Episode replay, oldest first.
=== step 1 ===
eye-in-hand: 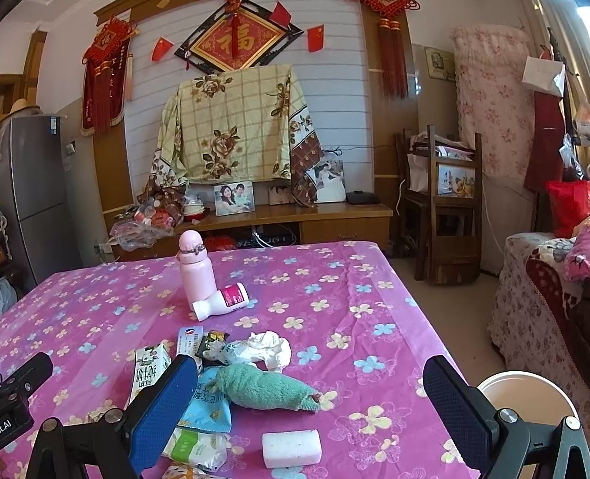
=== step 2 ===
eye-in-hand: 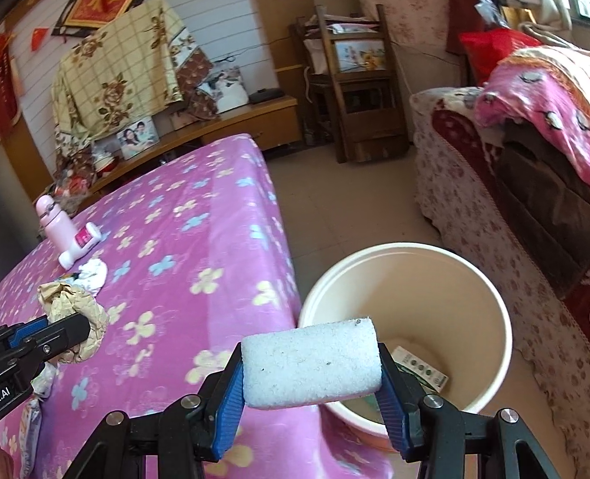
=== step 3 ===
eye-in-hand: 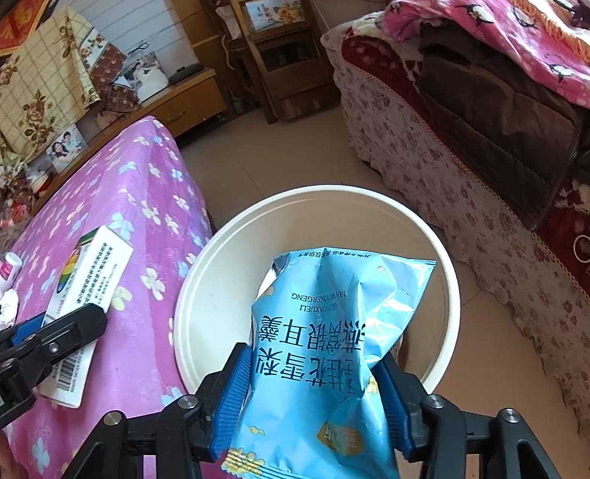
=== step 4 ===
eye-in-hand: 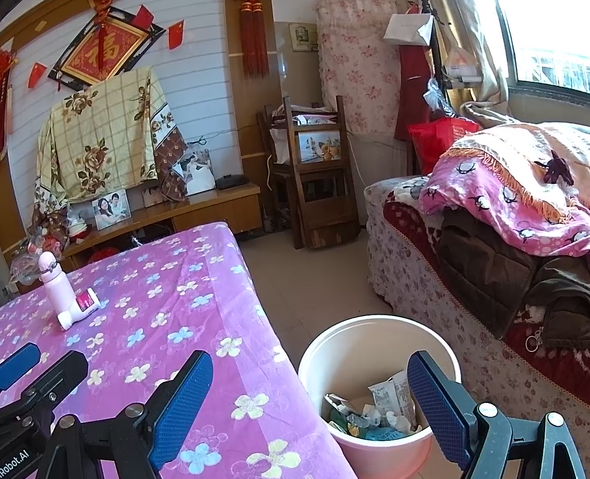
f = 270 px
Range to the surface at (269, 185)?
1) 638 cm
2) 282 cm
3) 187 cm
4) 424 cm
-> 3
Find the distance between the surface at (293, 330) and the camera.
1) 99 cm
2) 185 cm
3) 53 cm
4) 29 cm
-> 1
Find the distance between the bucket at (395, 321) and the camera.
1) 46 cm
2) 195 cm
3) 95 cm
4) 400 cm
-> 1
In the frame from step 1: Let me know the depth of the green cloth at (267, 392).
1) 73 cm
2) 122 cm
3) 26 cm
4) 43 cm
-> 3
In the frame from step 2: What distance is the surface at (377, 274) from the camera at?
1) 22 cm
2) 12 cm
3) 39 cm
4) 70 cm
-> 3
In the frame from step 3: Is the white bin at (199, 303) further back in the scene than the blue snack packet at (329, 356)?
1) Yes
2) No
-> 1
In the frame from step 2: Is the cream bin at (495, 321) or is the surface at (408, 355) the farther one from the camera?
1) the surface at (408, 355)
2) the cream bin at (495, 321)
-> 1
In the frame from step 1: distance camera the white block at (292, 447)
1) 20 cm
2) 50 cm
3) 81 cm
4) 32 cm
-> 1
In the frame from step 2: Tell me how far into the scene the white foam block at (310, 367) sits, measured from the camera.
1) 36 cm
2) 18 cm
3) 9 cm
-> 3
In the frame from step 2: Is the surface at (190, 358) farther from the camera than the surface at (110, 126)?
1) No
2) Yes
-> 1
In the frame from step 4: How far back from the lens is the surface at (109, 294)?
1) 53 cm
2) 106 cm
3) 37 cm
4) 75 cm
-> 1
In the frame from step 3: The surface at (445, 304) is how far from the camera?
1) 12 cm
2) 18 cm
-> 2
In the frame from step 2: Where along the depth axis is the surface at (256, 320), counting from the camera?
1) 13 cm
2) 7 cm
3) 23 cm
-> 3
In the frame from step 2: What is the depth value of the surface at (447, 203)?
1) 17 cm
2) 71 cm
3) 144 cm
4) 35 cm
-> 2
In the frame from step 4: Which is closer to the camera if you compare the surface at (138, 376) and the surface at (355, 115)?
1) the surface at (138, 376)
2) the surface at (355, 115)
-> 1
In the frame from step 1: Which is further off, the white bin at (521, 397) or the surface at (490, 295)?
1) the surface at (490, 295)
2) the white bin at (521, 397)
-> 1
